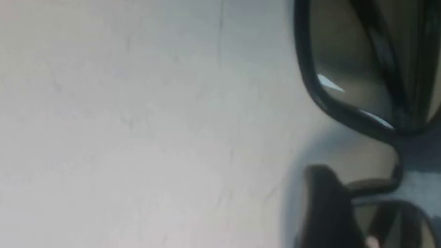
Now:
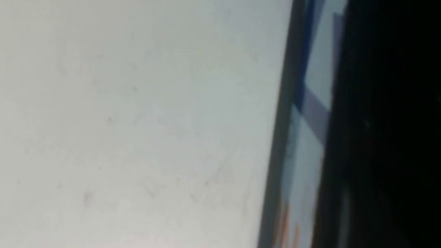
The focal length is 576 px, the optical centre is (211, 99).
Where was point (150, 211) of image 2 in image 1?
out of view
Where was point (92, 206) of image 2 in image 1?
out of view
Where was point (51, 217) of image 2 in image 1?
out of view
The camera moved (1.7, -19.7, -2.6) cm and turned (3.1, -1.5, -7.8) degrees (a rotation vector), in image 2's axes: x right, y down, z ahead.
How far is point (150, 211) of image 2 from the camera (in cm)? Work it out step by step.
In image 1: out of view, so can't triangulate
Estimated depth: about 14.6 cm
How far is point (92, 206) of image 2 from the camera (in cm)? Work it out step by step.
In image 1: out of view, so can't triangulate
Estimated depth: about 14.5 cm
